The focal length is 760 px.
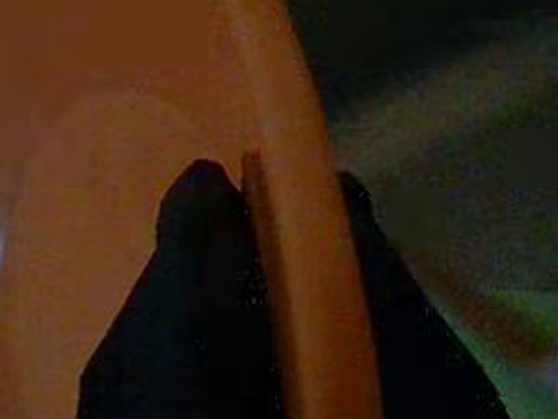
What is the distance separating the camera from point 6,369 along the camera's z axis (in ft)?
0.560

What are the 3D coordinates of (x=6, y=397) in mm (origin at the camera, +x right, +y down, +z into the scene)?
(-63, 44, 170)

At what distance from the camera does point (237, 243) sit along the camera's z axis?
0.243 ft

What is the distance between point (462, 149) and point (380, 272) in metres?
0.248

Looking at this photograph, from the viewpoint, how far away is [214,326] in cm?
6.6

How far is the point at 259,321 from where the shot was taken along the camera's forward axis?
0.221ft

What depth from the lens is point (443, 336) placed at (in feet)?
0.221

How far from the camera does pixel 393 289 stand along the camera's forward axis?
0.223 feet

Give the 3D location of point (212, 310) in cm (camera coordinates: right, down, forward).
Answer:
(-0.6, 0.9, 6.7)

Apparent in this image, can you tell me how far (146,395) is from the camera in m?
0.063

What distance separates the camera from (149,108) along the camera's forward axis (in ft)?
0.418

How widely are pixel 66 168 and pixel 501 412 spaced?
0.363 feet

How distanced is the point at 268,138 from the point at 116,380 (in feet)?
0.084

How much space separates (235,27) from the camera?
6.7cm

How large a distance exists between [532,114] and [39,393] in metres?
0.219

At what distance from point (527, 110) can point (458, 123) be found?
27 millimetres

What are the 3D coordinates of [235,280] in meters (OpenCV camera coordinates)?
(-0.004, 0.007, 0.070)
